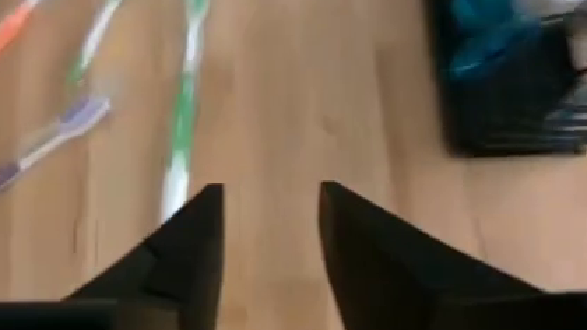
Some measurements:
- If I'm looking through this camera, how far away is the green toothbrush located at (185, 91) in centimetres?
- Estimated at 27.3cm.
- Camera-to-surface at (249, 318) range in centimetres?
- Estimated at 27.1cm.
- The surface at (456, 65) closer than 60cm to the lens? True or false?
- True
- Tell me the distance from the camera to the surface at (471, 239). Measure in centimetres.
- 27.8cm or so.
